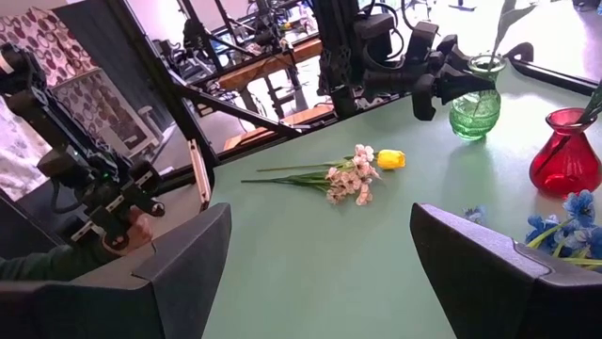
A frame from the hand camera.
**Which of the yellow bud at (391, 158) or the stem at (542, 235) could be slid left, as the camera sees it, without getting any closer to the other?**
The yellow bud

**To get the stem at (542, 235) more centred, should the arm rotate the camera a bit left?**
No

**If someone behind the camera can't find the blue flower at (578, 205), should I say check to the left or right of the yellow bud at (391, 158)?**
Right

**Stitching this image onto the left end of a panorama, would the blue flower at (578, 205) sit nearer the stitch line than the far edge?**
Yes

